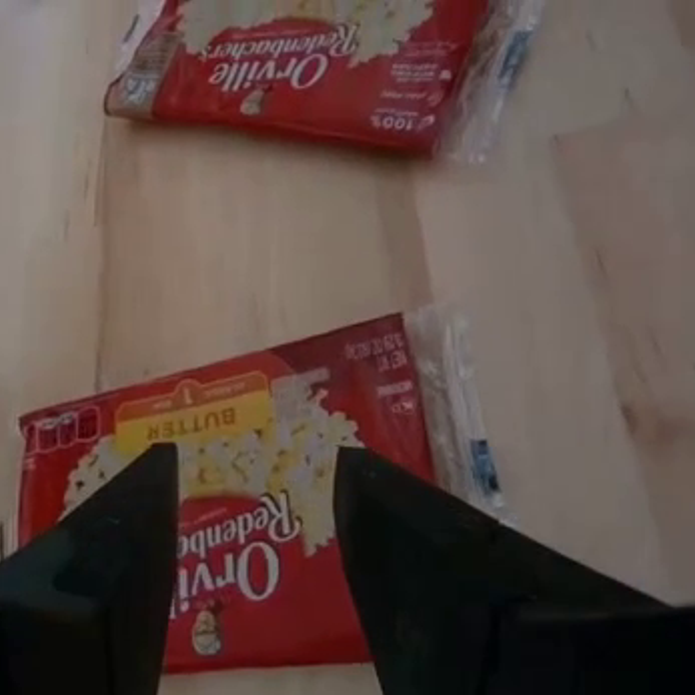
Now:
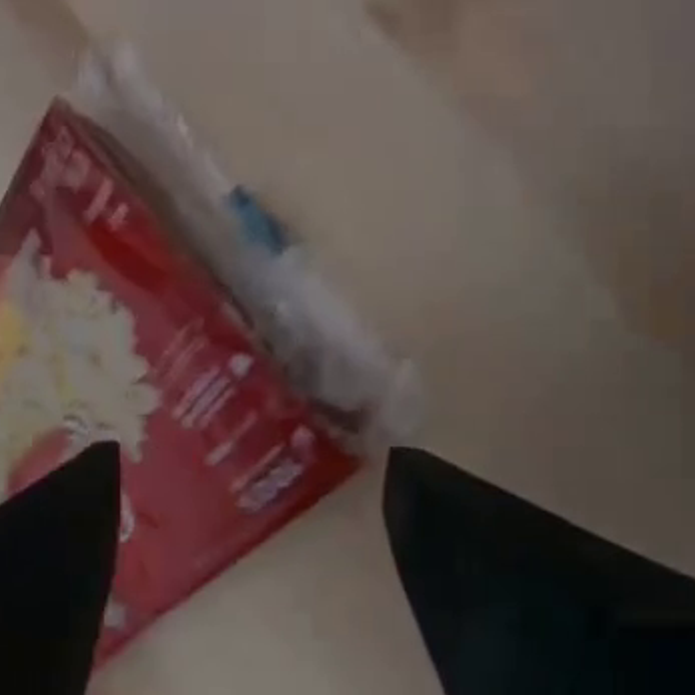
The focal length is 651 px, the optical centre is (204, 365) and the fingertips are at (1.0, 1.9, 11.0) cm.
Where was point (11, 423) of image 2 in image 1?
[208, 469]
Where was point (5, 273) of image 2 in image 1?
[281, 377]
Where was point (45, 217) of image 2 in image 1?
[342, 369]
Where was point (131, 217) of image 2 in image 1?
[411, 413]
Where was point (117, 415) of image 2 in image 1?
[313, 518]
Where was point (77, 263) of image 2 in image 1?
[347, 410]
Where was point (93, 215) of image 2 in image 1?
[384, 392]
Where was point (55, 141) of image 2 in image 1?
[385, 336]
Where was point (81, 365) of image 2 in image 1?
[305, 470]
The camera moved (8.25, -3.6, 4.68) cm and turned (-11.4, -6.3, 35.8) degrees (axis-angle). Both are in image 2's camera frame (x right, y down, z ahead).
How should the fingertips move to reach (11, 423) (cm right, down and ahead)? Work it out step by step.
Match in image 1: (208, 469)
Lens distortion: small
Corrected for the turn = (208, 469) rotated by (11.4, 6.3, -35.8) degrees = (296, 303)
Parallax in x = 296 - 11 = 285 px
Pixels from centre = 296 - 204 = 92 px
Depth = (focal length * move right - pixels from centre * move ahead) / parallax = (651 * 8.25 - 92 * 4.68) / 285 = (5370.75 - 430.56) / 285 = 4940.19 / 285 = 17.3 cm
Right of the camera = (x - centre x) * depth / focal length = (11 - 204) * 17.3 / 651 = -5.1 cm
Down from the camera = (y - centre y) * depth / focal length = (423 - 365) * 17.3 / 651 = 1.5 cm
Offset = (right, down, depth) - fingertips = (-5.1, 1.5, 17.3) - (1.0, 1.9, 11.0) = (-6.1, -0.4, 6.3) cm
Between the fingers? no
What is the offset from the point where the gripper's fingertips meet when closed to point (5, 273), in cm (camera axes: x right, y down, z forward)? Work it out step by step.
Match in image 1: (281, 377)
Lens distortion: small
Corrected for the turn = (281, 377) rotated by (11.4, 6.3, -35.8) degrees = (305, 181)
Parallax in x = 305 - 5 = 300 px
Pixels from centre = 305 - 204 = 101 px
Depth = (focal length * move right - pixels from centre * move ahead) / parallax = (651 * 8.25 - 101 * 4.68) / 300 = (5370.75 - 472.68) / 300 = 4898.07 / 300 = 16.3 cm
Right of the camera = (x - centre x) * depth / focal length = (5 - 204) * 16.3 / 651 = -5.0 cm
Down from the camera = (y - centre y) * depth / focal length = (273 - 365) * 16.3 / 651 = -2.3 cm
Offset = (right, down, depth) - fingertips = (-5.0, -2.3, 16.3) - (1.0, 1.9, 11.0) = (-6.0, -4.2, 5.3) cm
Between the fingers? no
